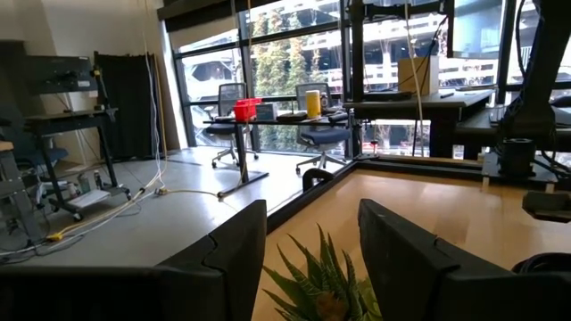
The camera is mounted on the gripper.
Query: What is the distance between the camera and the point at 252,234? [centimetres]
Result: 8.2
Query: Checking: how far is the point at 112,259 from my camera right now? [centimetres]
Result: 183.9
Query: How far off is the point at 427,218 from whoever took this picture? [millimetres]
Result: 515
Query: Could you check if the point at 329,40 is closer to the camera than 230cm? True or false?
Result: False
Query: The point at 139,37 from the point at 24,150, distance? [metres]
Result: 2.132
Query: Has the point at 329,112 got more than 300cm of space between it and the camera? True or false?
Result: False
